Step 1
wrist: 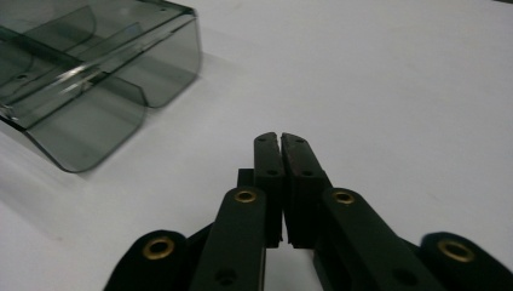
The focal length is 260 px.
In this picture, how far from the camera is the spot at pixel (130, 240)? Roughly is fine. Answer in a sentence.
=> It's about 124 mm away.
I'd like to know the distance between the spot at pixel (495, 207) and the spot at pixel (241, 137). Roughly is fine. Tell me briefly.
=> 145 mm
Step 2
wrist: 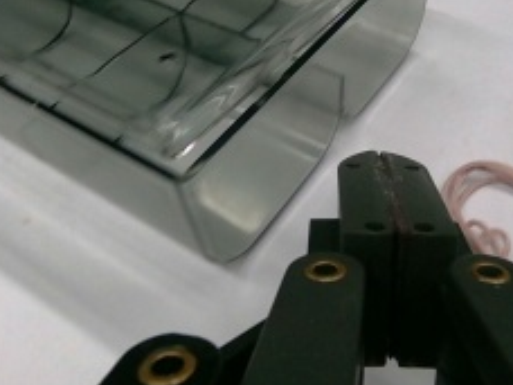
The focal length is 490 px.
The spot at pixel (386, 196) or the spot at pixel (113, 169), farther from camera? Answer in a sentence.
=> That's the spot at pixel (113, 169).
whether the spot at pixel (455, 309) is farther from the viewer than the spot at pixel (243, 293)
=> no
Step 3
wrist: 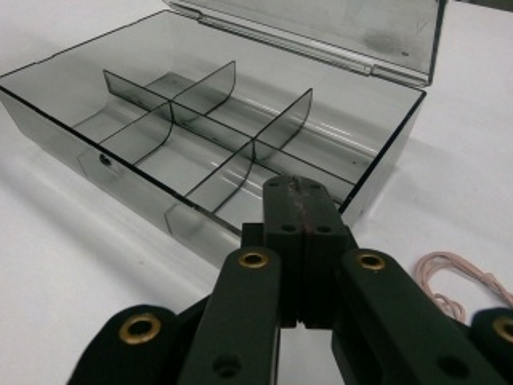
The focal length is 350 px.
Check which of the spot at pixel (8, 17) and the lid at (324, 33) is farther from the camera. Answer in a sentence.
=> The more distant is the spot at pixel (8, 17).
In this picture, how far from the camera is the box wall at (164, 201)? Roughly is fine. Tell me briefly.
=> Looks like 132 mm.
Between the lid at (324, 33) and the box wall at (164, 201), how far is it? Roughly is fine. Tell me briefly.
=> approx 124 mm
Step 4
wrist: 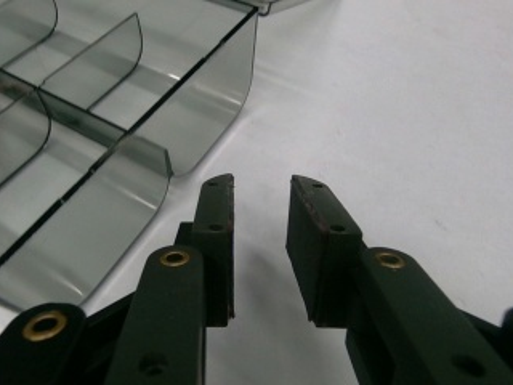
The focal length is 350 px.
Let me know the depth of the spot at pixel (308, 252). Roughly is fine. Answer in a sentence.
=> The camera is 80 mm from the spot at pixel (308, 252).
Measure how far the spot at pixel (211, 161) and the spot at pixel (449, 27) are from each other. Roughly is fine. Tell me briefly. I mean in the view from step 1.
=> Straight line: 287 mm.
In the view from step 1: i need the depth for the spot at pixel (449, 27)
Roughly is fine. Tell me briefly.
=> Around 271 mm.
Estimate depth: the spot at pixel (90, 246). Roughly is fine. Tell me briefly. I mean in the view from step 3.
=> Estimated at 160 mm.
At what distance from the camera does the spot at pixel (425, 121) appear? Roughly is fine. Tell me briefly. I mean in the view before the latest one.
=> Estimated at 227 mm.
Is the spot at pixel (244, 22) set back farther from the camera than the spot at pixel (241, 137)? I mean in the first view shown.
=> yes
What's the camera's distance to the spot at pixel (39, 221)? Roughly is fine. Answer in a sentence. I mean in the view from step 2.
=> That's 147 mm.
